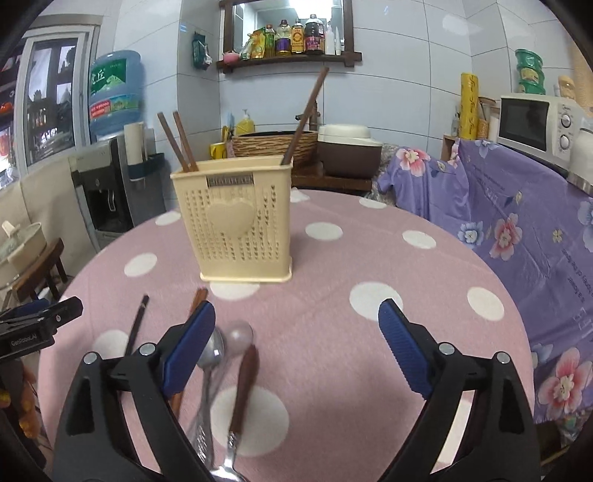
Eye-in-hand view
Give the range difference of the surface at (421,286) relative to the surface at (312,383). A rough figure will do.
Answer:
Approx. 107 mm.
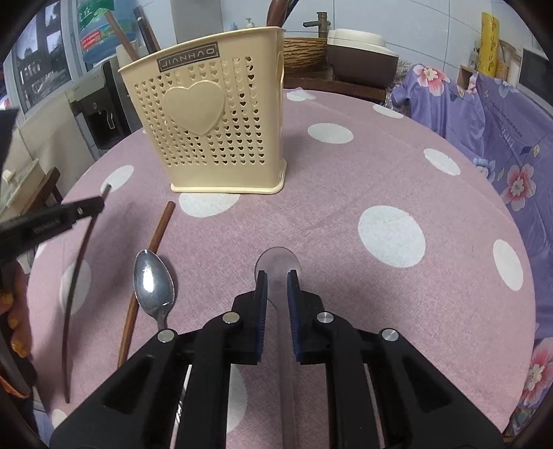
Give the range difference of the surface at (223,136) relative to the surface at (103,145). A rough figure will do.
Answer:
Approx. -577 mm.
